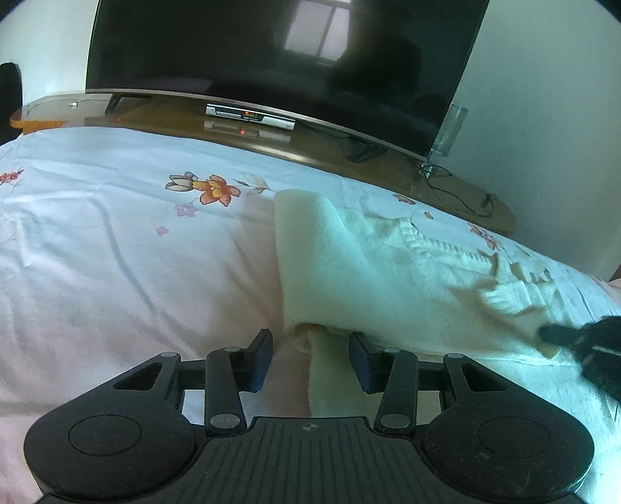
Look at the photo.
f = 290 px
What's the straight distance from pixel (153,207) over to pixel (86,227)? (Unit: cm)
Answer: 6.0
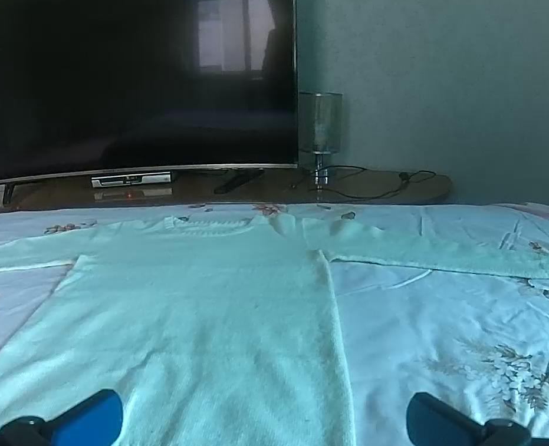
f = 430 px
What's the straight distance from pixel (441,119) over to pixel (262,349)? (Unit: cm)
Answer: 129.9
